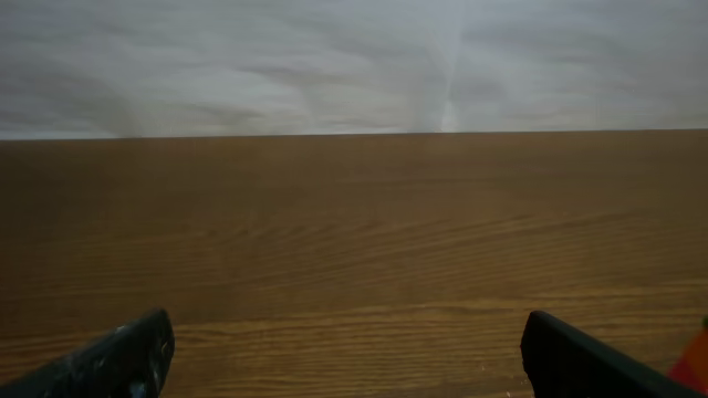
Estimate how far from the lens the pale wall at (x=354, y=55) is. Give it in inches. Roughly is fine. 22 inches
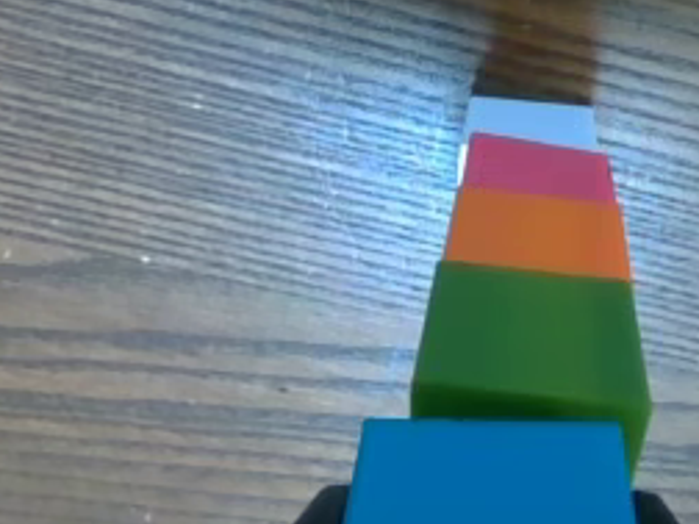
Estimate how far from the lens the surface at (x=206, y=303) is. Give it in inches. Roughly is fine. 9 inches
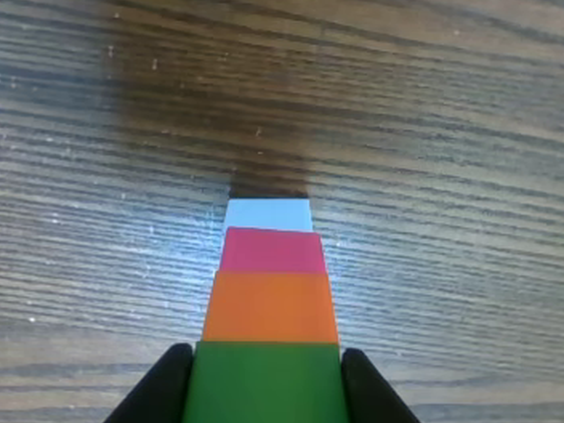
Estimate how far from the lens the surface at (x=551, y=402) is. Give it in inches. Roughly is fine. 8 inches
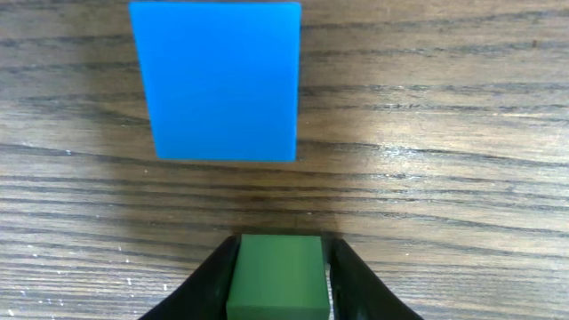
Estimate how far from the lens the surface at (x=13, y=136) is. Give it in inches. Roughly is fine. 3 inches
